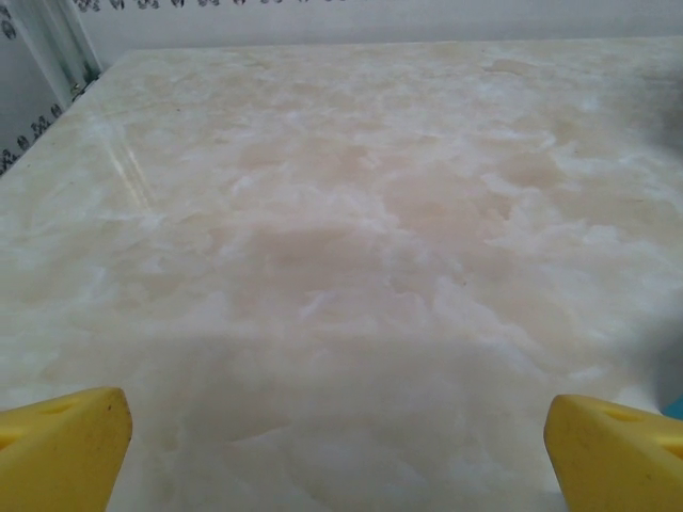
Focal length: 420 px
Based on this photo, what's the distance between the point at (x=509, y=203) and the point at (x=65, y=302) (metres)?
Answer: 0.243 metres
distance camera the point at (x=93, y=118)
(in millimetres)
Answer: 336 millimetres
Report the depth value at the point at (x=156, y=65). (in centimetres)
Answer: 39.7 centimetres
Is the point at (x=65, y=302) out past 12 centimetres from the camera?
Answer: yes
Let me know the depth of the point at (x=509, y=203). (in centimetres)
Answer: 23.8 centimetres
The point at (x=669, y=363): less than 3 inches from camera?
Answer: no
